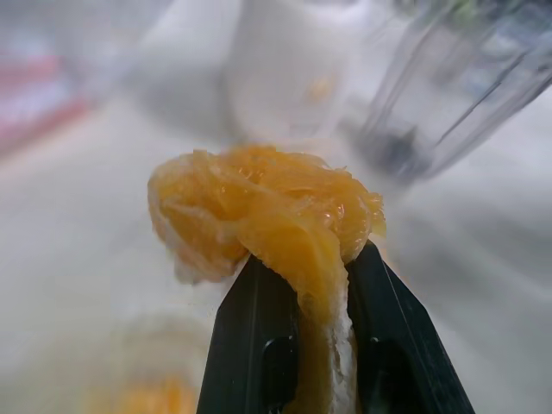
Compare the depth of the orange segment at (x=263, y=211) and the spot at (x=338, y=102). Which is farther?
I'd go with the spot at (x=338, y=102).

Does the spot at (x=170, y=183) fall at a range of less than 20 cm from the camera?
Yes

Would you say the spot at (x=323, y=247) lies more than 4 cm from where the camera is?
Yes

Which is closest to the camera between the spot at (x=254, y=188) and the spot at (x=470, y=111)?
The spot at (x=254, y=188) is closer to the camera.

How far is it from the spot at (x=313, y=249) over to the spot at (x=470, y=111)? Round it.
Approximately 26 cm.

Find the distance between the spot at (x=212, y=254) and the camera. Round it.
About 8 cm from the camera.

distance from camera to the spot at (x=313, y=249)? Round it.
It's 6 cm away.

